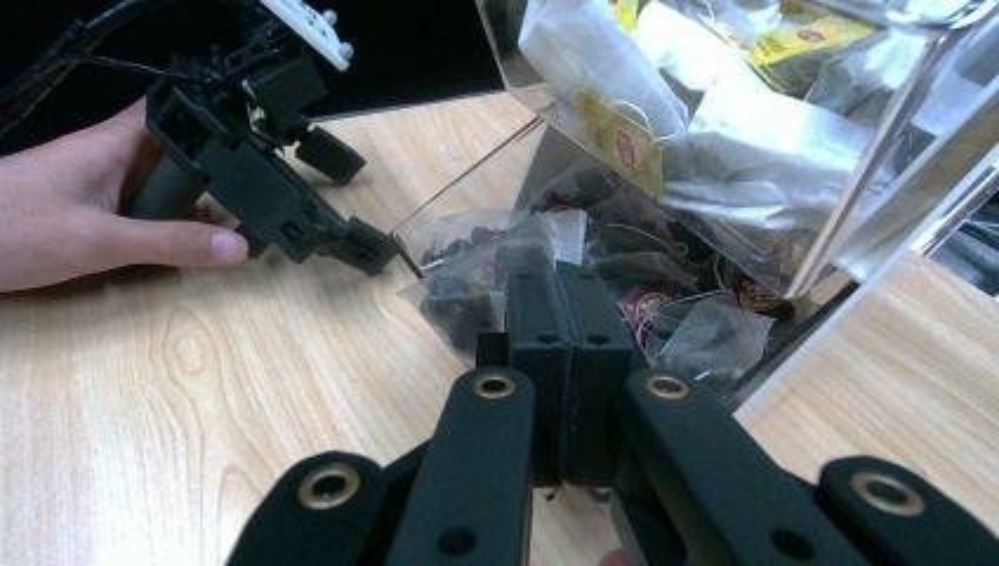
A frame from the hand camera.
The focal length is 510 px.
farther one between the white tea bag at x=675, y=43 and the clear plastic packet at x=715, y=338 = the clear plastic packet
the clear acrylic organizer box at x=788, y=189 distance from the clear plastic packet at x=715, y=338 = 0.058 m
